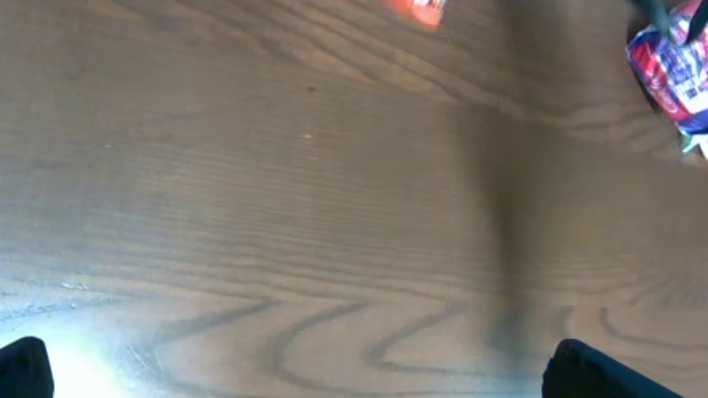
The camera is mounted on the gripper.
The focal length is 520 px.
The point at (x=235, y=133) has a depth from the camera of 36.3 cm.
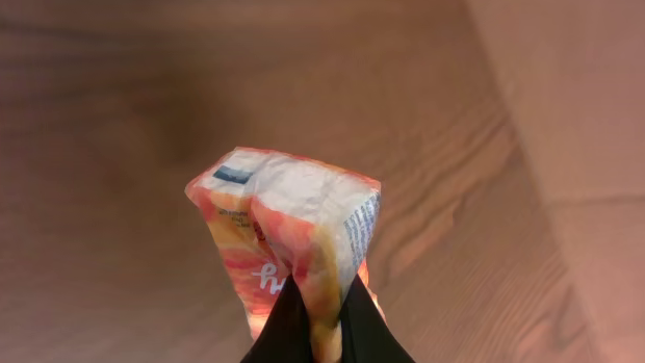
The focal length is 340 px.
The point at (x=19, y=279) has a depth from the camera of 15.9 cm.
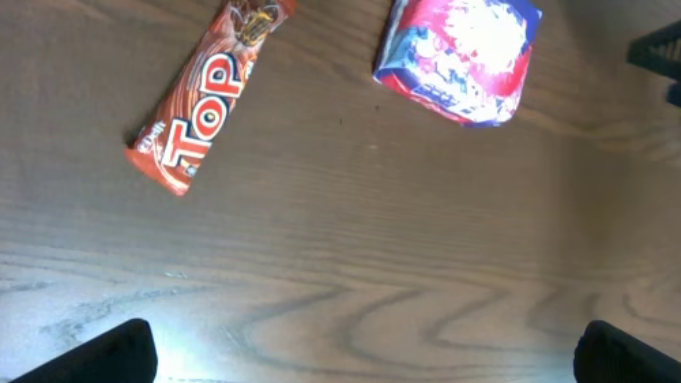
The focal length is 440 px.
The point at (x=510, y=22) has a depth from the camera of 37.7 cm.
